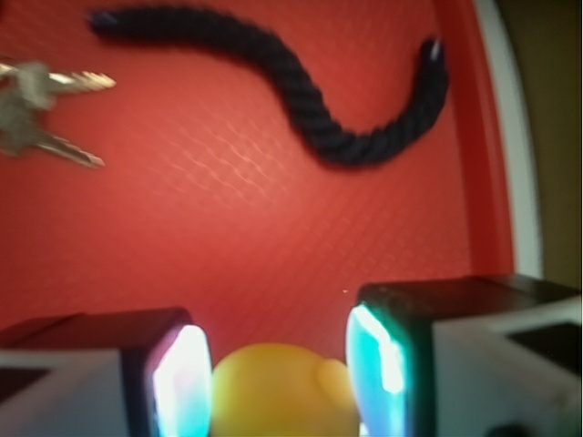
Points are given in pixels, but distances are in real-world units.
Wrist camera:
[request] How far is point 439,46 to point 137,278? Reply in plain English.
[reply] I'd say 0.199 m.
[request] Which is closer: point 515,46, point 91,124? Reply in plain English.
[reply] The closer one is point 91,124.
[request] I want to know how far point 198,228 is from the camera. Reply in plain English.
[reply] Estimated at 0.152 m.
[request] How distant is point 515,46 from point 97,137? Reply in plain English.
[reply] It's about 0.248 m.
[request] Judge whether point 97,137 lies more than 0.23 m away from the camera.
[reply] no
[request] So how far away from us is point 439,46 in this picture? Reply in plain English.
[reply] Estimated at 0.152 m.
[request] What's the depth of point 188,129 in this frame? Reply in plain English.
[reply] Approximately 0.149 m.
[request] Compute the norm of the vector from point 91,124 to point 198,228. Reply in plain English.
[reply] Roughly 0.074 m.
